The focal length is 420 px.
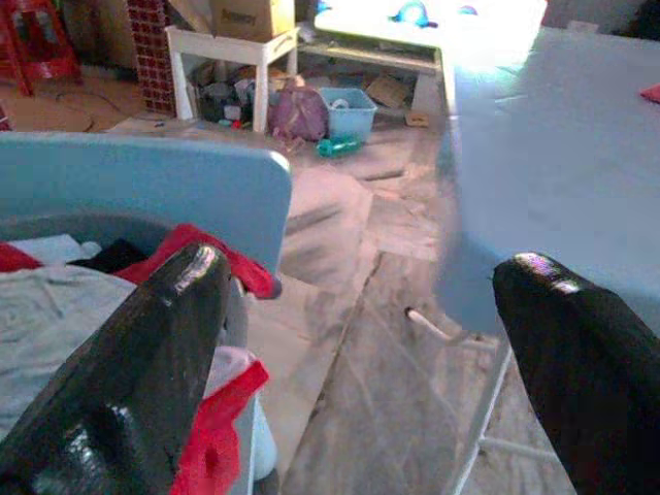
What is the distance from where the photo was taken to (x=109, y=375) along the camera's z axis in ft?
0.195

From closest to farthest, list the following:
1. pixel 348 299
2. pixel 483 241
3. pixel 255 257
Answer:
pixel 483 241
pixel 255 257
pixel 348 299

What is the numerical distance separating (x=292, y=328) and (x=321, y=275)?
0.212 m

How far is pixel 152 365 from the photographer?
6.3 centimetres

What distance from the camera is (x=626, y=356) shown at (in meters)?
0.063

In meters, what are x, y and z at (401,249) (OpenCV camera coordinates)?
(0.229, 0.017, 1.356)

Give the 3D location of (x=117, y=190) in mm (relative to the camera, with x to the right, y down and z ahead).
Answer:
(-232, -58, 445)

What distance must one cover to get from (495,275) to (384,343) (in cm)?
98.6

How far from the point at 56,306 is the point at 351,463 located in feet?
2.323

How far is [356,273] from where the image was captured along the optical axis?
1244 millimetres

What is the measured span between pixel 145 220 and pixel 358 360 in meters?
0.710

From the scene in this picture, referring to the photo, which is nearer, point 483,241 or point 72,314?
point 483,241

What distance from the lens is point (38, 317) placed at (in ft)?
0.945

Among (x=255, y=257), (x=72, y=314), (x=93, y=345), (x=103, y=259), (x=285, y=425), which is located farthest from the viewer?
(x=285, y=425)

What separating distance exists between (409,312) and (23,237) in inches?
34.66

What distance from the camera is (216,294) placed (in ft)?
0.300

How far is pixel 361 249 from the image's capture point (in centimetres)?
133.7

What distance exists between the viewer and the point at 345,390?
0.948 m

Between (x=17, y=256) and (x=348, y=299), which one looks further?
(x=348, y=299)

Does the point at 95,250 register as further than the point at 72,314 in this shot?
Yes

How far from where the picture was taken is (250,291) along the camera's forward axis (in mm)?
387

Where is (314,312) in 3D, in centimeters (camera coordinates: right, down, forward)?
(-4.8, 18.5, 111.3)

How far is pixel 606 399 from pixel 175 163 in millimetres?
443
